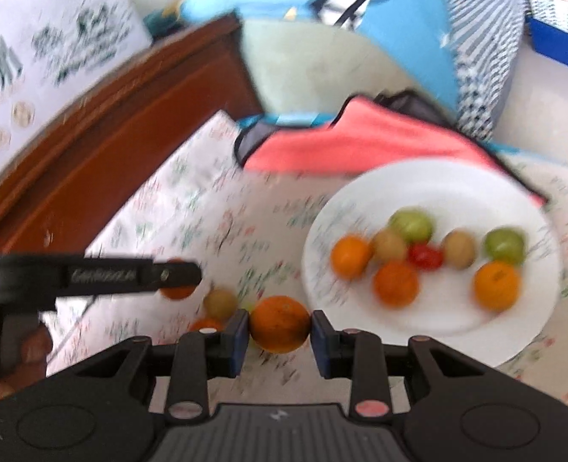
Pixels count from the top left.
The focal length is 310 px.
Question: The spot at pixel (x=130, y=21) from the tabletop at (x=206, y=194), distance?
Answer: 29.6 cm

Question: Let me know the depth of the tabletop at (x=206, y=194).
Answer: 38.6 cm

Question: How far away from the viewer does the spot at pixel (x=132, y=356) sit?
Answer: 7.5 cm

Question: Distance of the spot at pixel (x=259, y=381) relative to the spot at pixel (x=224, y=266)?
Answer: 11.8 cm

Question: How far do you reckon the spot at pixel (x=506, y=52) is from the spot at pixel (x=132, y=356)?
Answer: 101.3 cm

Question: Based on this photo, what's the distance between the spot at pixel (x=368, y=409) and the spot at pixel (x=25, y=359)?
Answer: 15.4 cm

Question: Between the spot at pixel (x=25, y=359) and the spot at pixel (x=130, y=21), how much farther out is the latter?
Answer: 24.4 cm

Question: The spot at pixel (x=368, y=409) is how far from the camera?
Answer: 5.6 cm

